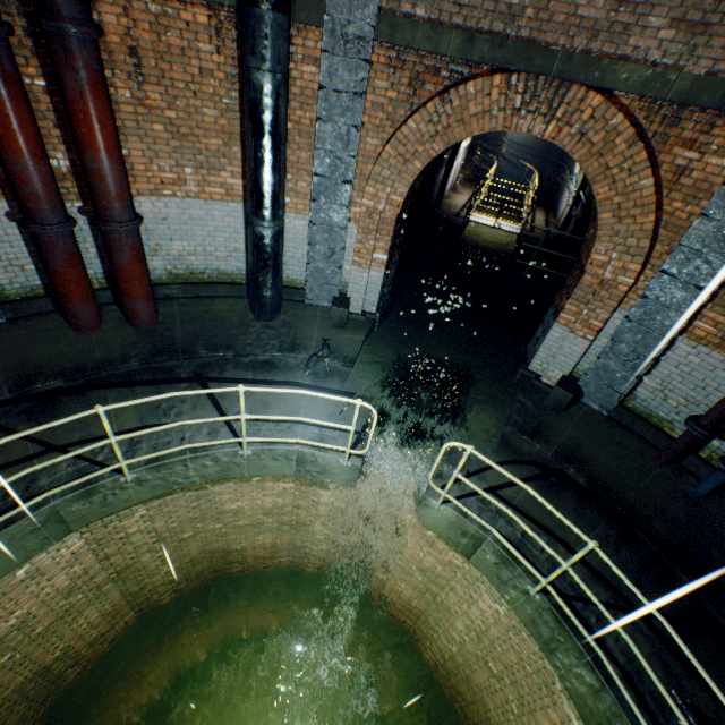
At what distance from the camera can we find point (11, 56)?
3.98 m

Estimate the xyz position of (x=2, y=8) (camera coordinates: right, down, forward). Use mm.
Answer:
(-3996, -3933, 4027)

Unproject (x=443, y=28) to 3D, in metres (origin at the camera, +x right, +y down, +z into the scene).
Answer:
(1.07, -4.40, 4.79)

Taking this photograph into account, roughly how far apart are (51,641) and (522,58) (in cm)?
1087

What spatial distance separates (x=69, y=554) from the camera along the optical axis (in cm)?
511

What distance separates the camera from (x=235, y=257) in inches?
268

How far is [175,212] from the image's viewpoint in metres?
6.03

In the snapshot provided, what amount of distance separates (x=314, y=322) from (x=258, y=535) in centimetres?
448

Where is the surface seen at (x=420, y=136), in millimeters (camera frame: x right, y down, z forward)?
(891, -3451, 5535)

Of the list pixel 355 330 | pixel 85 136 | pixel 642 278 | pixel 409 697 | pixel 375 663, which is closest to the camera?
pixel 85 136

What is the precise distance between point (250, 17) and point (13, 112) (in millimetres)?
2949

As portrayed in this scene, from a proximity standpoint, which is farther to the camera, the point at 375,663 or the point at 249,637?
the point at 249,637

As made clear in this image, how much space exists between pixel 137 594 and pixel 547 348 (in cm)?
899

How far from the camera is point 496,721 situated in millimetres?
5945

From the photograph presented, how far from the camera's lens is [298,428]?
5527 mm

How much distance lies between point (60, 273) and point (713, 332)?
933 centimetres

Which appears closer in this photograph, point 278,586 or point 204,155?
point 204,155

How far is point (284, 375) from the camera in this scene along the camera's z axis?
6371mm

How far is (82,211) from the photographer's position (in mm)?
5480

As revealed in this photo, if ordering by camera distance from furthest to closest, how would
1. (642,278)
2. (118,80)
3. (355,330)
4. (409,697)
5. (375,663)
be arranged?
(375,663) > (409,697) > (355,330) > (642,278) > (118,80)

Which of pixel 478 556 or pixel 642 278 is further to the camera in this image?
pixel 642 278

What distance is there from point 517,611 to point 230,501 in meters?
4.71

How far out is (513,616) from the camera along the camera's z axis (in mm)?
5145
